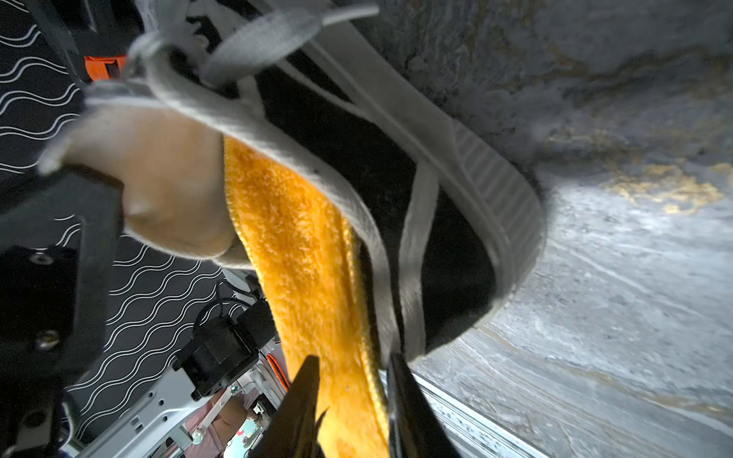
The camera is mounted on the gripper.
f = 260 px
### Please tell me if, in the camera image, the end effector must shift up or down to be aimed at the fuzzy yellow insole located at (294, 231). Reply in plain English.
As shown by the wrist cam, the gripper reaches the fuzzy yellow insole located at (294, 231) in aim by moving up.

### how far sideways is the fuzzy yellow insole located at (294, 231) from the tool tip
Reply in plain English.
Seen from the wrist camera, the fuzzy yellow insole located at (294, 231) is offset from the fingertips by 2.4 centimetres to the left.

### how much further forward from the gripper tips to the fuzzy yellow insole located at (294, 231)
Reply in plain English.
To be level with the fuzzy yellow insole located at (294, 231), the gripper must still advance 2.2 centimetres.

